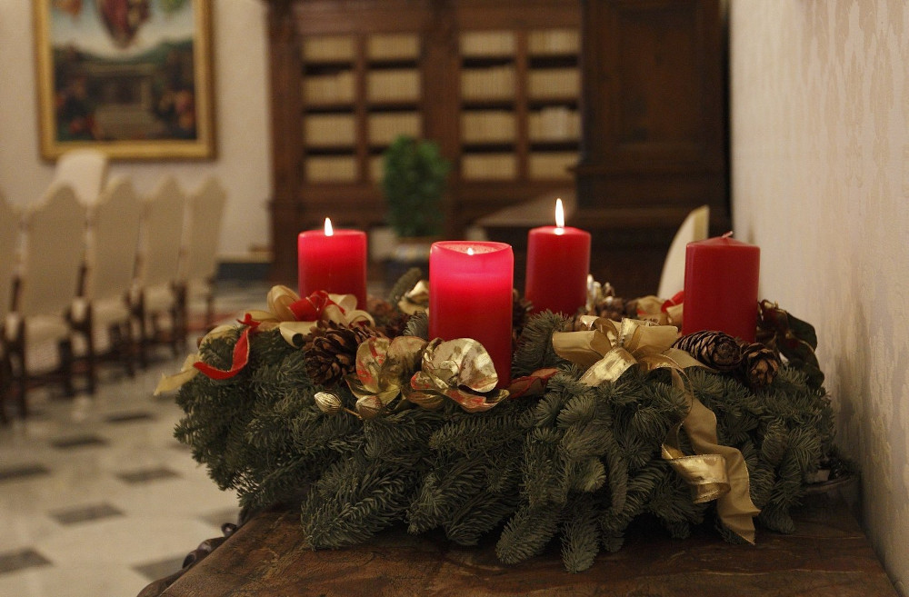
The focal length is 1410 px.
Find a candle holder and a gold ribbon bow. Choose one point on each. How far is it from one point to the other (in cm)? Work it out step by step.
Candle holder: at (508, 442), depth ~ 117.1 cm
Gold ribbon bow: at (698, 421), depth ~ 115.5 cm
Offset across the image ~ 15.6 cm
Depth offset = 117.1 - 115.5 = 1.6 cm
Distance = sqrt(offset across the image**2 + depth offset**2) = sqrt(15.6**2 + 1.6**2) = 15.7 cm
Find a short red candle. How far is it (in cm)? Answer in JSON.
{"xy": [473, 297], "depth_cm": 119.0}
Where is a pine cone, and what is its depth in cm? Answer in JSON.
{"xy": [334, 351], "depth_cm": 123.9}
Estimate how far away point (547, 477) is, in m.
1.110
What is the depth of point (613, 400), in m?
1.139
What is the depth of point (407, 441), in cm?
117.5
